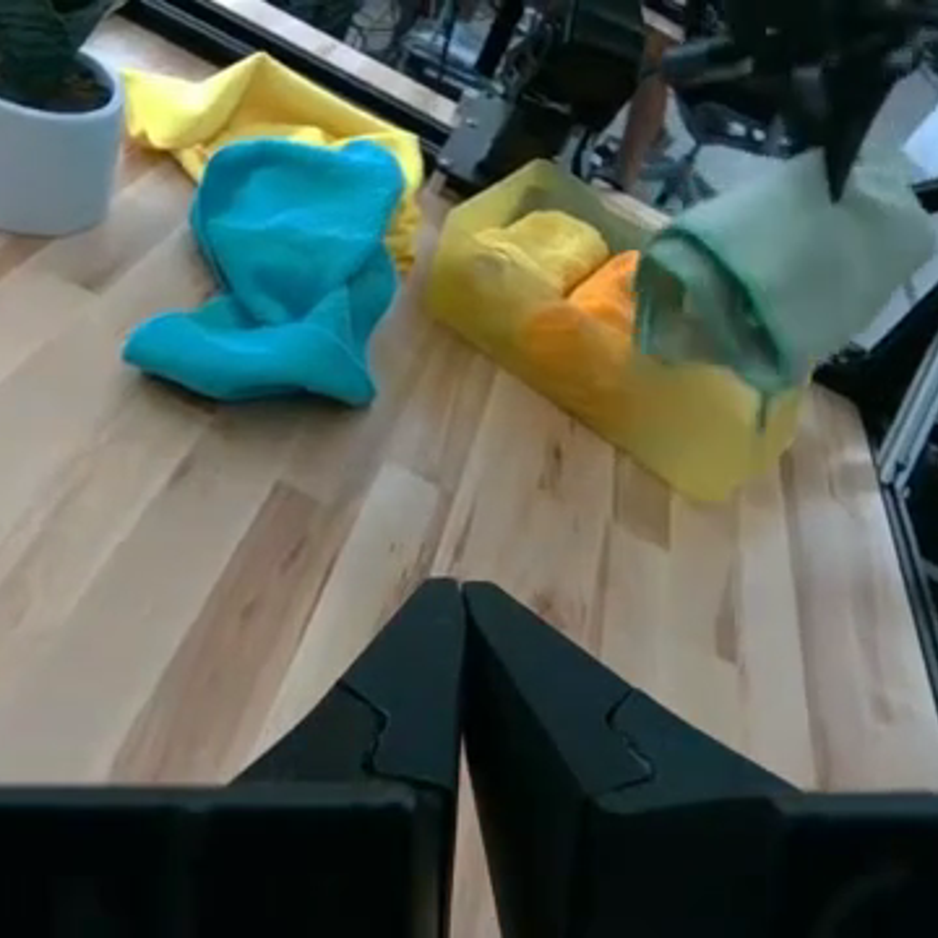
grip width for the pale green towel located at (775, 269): 4 inches
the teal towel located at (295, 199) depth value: 21 inches
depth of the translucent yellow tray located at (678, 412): 21 inches
